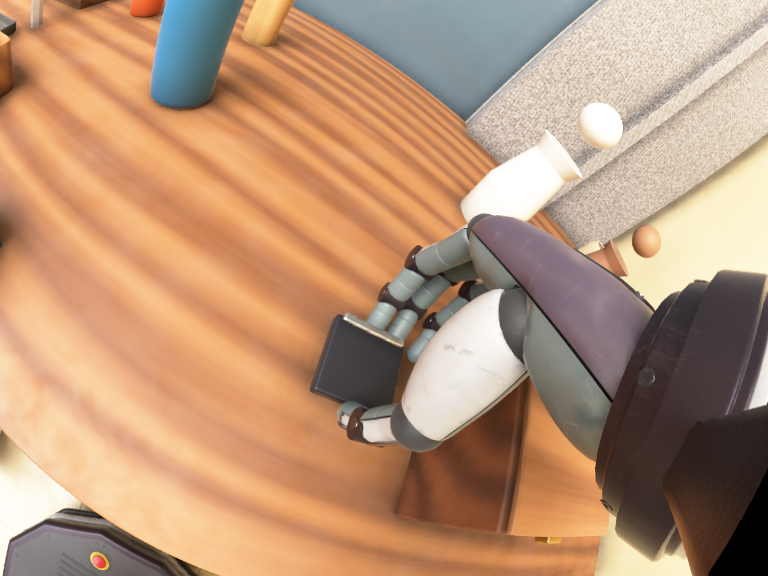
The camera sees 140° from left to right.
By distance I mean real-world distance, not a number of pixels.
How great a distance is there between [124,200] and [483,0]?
0.672 m

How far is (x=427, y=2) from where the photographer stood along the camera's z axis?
1.446 feet

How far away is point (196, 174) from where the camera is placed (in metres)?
0.204

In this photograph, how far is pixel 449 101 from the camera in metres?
0.601

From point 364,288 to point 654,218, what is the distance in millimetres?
732

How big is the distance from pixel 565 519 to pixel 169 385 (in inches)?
9.68

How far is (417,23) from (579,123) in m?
0.446

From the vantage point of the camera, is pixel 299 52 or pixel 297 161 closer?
pixel 297 161

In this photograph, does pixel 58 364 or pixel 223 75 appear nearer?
pixel 58 364

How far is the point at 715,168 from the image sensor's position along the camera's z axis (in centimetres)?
37.0

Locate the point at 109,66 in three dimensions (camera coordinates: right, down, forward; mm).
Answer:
(-293, -236, 180)

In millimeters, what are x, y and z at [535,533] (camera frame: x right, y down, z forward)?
(79, 129, 115)

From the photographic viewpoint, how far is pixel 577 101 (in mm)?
433

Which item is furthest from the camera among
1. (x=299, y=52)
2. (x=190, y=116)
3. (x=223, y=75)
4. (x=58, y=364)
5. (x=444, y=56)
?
(x=444, y=56)

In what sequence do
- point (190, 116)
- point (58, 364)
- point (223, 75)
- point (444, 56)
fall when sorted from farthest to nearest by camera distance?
1. point (444, 56)
2. point (223, 75)
3. point (190, 116)
4. point (58, 364)

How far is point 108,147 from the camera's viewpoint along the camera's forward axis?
0.163 metres

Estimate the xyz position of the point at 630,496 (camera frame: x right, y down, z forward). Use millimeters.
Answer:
(41, 35, 32)

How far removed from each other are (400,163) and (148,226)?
0.944 ft

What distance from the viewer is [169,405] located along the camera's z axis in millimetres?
136

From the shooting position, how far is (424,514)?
6.12 inches

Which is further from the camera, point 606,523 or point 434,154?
point 434,154

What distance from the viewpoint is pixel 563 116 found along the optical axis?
1.529 feet

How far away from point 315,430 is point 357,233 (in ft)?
0.545
